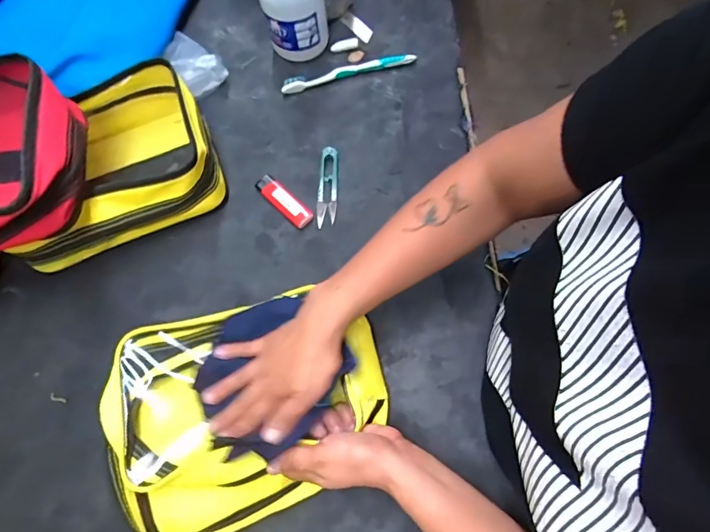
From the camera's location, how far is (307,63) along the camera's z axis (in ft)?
1.913

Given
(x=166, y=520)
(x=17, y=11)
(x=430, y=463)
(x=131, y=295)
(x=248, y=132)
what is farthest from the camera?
(x=17, y=11)

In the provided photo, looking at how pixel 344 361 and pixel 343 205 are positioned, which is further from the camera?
pixel 343 205

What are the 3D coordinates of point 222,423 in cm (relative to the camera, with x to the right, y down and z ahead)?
(-13.0, 15.5, 41.3)

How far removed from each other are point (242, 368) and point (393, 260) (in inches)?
7.64

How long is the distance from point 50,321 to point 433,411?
0.434 meters

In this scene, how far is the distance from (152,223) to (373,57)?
0.354 metres

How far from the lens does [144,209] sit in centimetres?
45.7

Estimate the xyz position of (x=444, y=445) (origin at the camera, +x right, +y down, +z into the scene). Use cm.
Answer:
(8.8, 17.6, 40.9)

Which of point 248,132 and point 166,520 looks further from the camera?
point 248,132

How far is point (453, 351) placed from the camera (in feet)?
1.434

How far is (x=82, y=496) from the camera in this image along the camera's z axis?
1.360ft

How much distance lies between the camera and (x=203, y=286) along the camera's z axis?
483mm

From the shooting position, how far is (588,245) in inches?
9.25

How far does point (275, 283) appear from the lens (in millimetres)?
476

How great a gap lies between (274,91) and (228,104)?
64 millimetres

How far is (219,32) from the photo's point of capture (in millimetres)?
606

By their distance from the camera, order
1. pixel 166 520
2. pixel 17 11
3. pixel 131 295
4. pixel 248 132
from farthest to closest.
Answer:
pixel 17 11, pixel 248 132, pixel 131 295, pixel 166 520

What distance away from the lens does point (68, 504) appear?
1.351 feet

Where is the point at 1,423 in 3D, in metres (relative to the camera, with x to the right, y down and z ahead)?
(-0.368, 0.165, 0.440)

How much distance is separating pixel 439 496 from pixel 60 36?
30.63 inches

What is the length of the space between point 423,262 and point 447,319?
11.2 centimetres
